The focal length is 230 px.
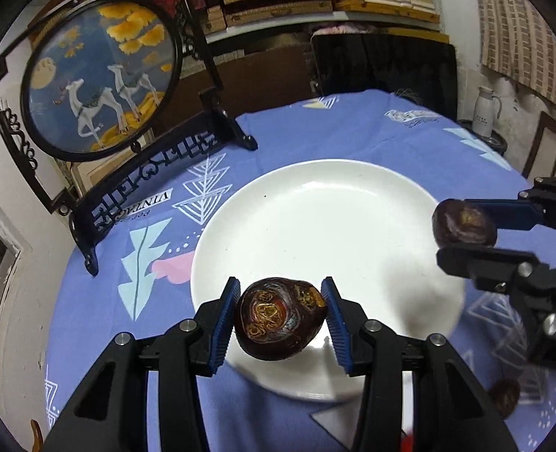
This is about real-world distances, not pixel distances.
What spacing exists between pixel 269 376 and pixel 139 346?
0.097 metres

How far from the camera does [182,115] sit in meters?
0.967

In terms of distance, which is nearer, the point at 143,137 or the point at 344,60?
the point at 344,60

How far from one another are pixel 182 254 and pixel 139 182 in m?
0.205

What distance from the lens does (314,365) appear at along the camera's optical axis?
0.145 m

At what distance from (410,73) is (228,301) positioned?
1.938 meters

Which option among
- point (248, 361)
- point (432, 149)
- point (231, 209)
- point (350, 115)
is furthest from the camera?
point (350, 115)

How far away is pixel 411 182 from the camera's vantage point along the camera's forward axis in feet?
0.719

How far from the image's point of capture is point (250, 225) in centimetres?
25.6

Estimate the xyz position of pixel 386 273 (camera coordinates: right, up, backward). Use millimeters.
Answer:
(100, -44, -187)

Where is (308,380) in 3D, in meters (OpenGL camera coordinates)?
(0.021, -0.107, -0.129)

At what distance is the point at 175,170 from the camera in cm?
40.5

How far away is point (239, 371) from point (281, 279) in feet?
0.265

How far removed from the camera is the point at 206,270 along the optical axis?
8.03 inches

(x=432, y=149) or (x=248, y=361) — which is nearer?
(x=248, y=361)

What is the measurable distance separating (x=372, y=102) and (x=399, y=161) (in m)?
0.273

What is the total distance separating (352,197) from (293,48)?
1003mm

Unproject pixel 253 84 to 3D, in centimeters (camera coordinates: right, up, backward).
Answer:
(-11.9, 68.8, -93.5)

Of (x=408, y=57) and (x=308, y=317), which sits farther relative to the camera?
(x=408, y=57)

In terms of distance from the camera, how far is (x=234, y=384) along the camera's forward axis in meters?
0.153

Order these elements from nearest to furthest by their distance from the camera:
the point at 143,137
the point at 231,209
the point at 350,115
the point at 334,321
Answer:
the point at 334,321, the point at 231,209, the point at 350,115, the point at 143,137

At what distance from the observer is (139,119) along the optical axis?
303 mm

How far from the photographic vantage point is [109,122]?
0.877 ft
